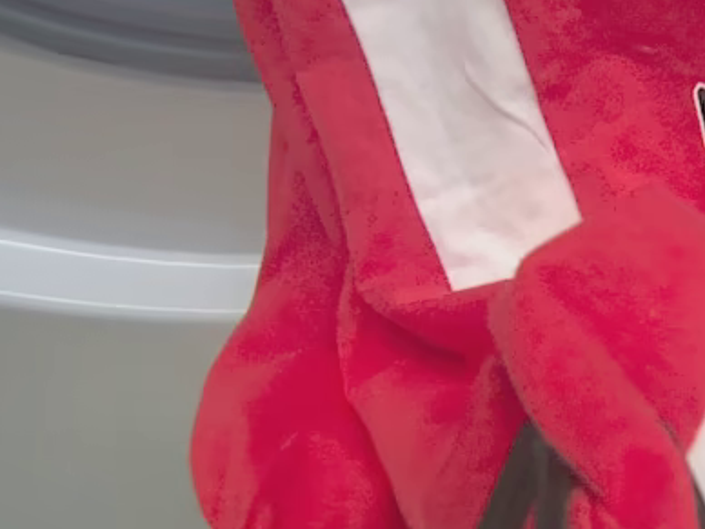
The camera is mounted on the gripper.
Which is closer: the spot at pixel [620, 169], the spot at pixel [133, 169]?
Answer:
The spot at pixel [620, 169].
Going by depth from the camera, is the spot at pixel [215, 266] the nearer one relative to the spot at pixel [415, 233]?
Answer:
No.
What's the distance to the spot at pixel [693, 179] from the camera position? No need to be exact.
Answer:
19 centimeters.
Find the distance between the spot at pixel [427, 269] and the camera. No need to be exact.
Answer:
19 centimeters.
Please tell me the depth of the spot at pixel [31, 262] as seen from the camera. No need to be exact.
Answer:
28 centimeters.
